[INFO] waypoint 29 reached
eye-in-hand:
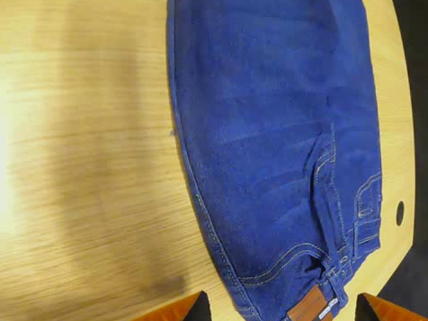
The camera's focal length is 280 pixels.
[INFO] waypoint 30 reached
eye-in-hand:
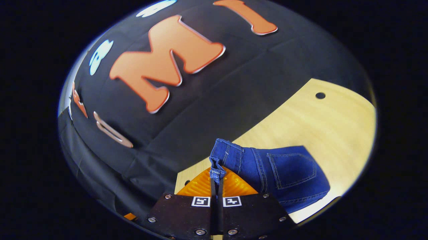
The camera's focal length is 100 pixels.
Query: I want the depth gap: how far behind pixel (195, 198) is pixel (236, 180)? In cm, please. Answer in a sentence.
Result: Pixel (236, 180) is farther by 3.2 centimeters.
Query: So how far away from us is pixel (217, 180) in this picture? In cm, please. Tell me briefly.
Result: 9.7 centimeters.
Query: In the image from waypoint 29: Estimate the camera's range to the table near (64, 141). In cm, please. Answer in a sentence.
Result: Its depth is about 9.7 centimeters.
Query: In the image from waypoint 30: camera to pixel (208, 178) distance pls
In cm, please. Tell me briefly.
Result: Around 10.0 centimeters.
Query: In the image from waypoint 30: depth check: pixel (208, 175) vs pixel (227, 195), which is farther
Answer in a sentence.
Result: That's pixel (208, 175).
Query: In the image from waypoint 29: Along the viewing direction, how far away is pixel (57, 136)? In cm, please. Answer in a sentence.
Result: Pixel (57, 136) sits about 9.5 centimeters away.
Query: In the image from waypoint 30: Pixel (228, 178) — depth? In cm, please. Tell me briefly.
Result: 10.0 centimeters from the camera.
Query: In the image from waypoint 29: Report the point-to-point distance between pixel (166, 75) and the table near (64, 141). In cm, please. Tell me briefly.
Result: Straight line: 5.7 centimeters.
